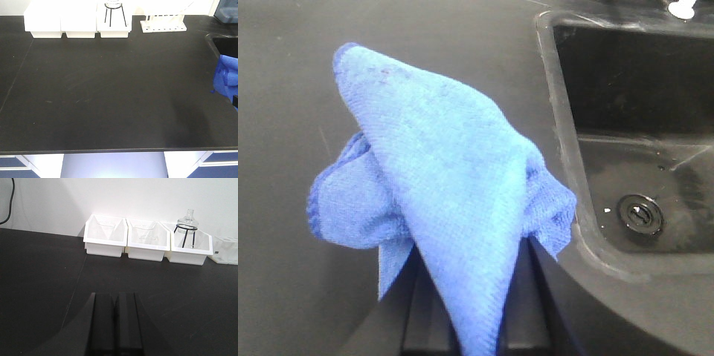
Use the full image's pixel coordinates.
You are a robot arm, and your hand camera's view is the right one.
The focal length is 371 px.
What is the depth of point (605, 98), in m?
0.744
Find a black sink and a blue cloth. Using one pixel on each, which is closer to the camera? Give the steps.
Black sink: pixel (639, 148), depth ≈ 84.4 cm
Blue cloth: pixel (439, 193), depth ≈ 10.8 cm
Compare the depths: 10.8 < 84.4
Closer: blue cloth
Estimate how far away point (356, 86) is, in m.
0.130
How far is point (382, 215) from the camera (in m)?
0.116
